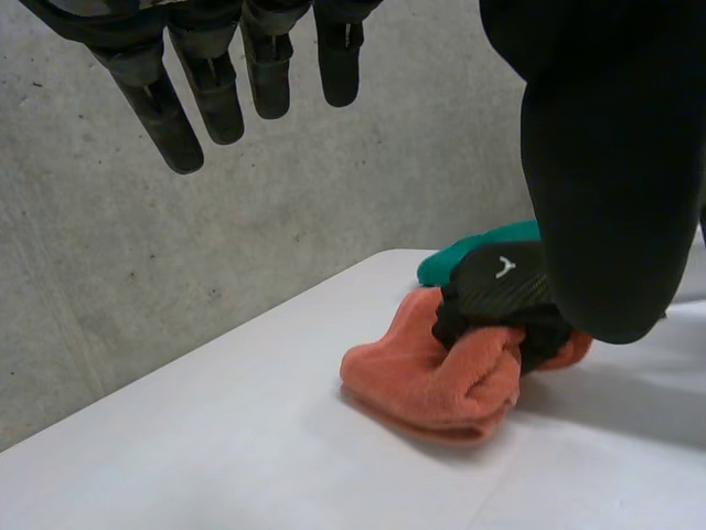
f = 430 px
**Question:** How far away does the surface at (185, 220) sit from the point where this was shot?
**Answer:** 69.9cm

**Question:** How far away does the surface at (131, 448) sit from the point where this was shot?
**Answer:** 47.9cm

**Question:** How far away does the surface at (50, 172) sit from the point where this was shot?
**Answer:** 56.7cm

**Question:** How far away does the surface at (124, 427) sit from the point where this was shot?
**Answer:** 52.8cm

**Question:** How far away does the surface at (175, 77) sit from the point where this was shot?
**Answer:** 67.1cm

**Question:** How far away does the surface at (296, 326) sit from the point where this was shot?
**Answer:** 70.7cm

